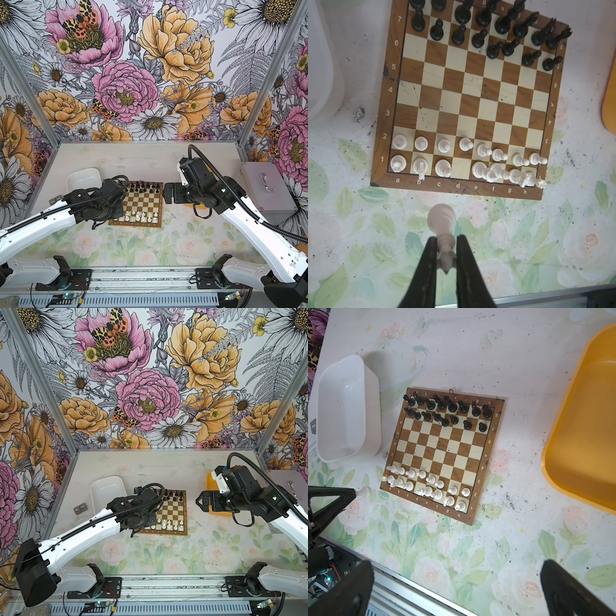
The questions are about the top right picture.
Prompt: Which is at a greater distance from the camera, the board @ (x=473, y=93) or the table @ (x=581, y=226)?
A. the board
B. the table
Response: B.

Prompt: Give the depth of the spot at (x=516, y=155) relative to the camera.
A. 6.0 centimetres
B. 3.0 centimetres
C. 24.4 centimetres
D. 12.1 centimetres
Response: C.

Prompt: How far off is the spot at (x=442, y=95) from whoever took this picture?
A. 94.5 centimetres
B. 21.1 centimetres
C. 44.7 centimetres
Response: B.

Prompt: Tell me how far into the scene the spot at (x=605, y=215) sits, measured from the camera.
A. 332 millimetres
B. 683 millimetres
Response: A.

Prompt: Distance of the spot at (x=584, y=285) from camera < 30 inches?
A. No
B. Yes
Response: B.

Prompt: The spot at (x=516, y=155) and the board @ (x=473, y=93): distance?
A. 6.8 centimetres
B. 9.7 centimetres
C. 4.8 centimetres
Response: B.

